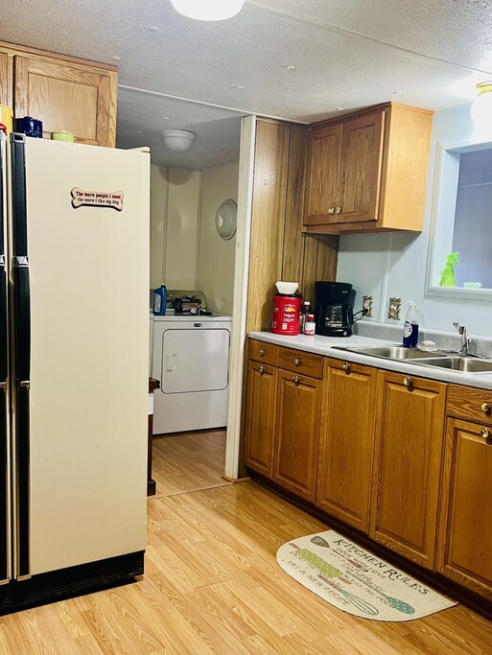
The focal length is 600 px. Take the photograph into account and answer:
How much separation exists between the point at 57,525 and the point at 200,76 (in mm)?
2115

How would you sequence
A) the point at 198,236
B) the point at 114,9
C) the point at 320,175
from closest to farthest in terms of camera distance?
the point at 114,9, the point at 320,175, the point at 198,236

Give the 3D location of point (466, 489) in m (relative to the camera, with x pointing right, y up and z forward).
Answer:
(0.87, -0.64, 2.35)

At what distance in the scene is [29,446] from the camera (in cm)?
222

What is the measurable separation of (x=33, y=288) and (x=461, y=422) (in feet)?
5.67

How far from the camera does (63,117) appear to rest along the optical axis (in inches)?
105

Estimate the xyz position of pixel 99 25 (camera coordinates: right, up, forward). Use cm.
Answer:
(-57, 116, 232)

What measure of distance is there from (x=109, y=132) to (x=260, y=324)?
1.50 m

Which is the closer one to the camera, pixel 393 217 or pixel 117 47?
pixel 117 47

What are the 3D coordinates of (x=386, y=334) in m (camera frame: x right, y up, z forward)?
(0.84, -0.04, 3.57)

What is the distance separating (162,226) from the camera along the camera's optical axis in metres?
5.53

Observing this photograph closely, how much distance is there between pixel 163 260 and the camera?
5565 mm

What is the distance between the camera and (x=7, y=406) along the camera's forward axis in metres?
2.17

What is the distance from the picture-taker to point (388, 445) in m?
2.71

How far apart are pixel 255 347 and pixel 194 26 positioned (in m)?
1.89

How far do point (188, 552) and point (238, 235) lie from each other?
1863mm

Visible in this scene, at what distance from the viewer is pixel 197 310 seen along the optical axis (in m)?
5.32

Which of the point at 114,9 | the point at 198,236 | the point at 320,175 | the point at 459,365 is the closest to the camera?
the point at 114,9

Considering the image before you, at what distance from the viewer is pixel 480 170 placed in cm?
522

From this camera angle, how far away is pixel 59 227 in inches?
86.7

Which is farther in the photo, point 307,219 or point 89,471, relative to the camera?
point 307,219

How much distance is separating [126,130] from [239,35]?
2075 millimetres

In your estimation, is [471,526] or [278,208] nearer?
[471,526]
